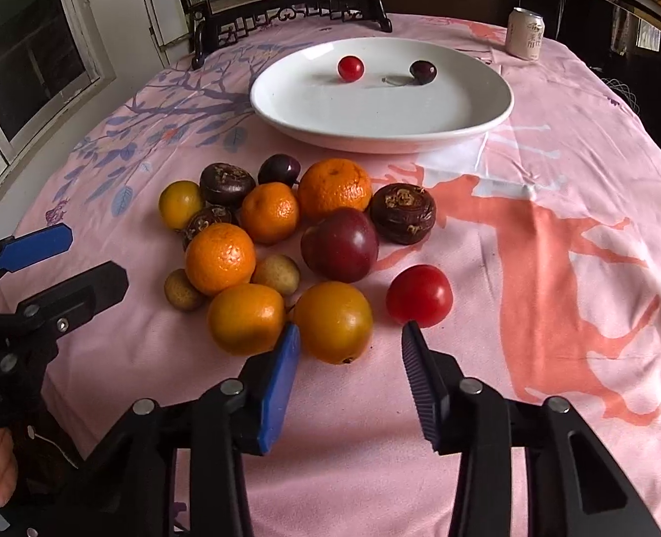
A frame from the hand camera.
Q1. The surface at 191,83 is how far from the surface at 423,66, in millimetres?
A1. 369 mm

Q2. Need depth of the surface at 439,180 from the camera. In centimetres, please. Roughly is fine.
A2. 20 cm

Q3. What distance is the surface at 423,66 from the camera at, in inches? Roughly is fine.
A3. 10 in

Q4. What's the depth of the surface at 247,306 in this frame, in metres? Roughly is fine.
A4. 0.13 m

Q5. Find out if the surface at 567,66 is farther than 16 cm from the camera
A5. yes

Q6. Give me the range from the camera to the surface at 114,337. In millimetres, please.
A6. 161 mm

